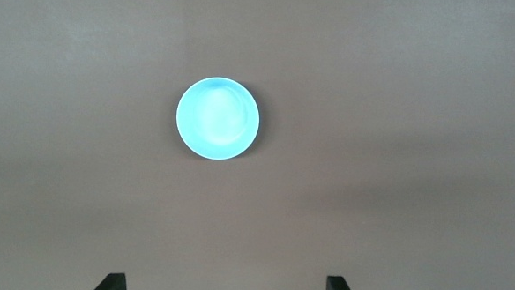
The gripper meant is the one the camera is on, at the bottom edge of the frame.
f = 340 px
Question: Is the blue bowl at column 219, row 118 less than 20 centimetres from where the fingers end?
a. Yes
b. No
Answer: b.

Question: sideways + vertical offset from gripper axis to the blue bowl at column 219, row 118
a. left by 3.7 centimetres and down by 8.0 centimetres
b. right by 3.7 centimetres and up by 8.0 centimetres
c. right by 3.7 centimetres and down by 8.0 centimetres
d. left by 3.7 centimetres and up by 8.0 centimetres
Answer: d.

